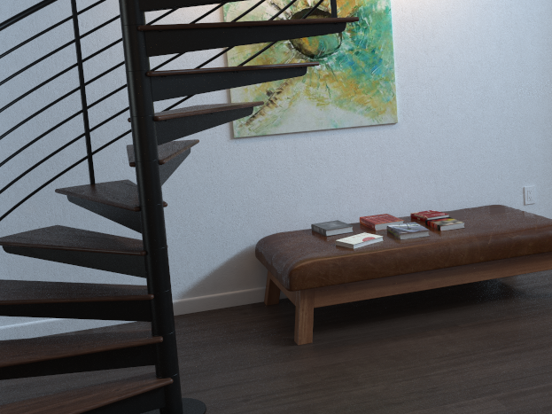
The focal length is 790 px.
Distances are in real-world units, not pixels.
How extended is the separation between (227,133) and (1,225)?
140 centimetres

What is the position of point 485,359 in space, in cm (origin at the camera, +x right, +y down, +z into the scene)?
(101, 74, 378)

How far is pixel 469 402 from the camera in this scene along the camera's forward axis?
10.9ft

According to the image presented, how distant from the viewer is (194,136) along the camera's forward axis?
15.9 feet

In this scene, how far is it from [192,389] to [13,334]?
1.51 metres

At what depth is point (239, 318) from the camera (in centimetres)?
480

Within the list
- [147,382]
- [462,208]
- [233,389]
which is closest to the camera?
[147,382]

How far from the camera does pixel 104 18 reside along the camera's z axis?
4.64 metres

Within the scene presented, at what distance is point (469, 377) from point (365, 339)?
0.76 meters

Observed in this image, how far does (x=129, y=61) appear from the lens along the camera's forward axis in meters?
3.25

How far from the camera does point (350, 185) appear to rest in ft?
16.8

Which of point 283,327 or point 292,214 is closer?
point 283,327

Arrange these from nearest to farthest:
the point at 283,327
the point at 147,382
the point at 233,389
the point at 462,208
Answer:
the point at 147,382 → the point at 233,389 → the point at 283,327 → the point at 462,208

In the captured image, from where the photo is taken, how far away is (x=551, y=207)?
5489 millimetres

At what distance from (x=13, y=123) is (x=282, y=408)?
2.33 meters

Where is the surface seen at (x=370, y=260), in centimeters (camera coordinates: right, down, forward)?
(51, 29, 426)

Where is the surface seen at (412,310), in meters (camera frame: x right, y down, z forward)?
(0.81, 0.61, 4.63)

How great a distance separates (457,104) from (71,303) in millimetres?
2922

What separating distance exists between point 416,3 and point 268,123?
4.17 feet

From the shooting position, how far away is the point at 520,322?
425 cm

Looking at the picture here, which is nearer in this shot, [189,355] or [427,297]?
[189,355]

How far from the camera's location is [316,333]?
4392 mm

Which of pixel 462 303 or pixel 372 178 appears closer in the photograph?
pixel 462 303
